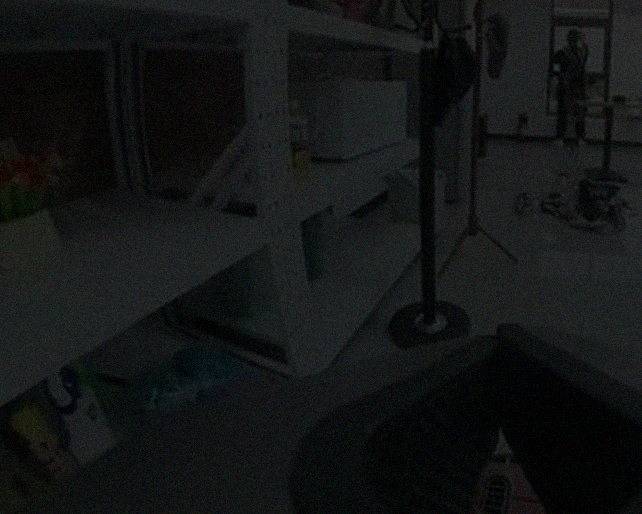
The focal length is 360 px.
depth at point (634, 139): 3.3 meters
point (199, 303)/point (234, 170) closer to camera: point (234, 170)
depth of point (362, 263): 1.4 meters
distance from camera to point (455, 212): 2.3 meters
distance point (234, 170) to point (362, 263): 0.7 meters
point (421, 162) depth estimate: 1.0 meters
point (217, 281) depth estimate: 1.2 meters
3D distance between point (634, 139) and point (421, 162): 4.5 meters
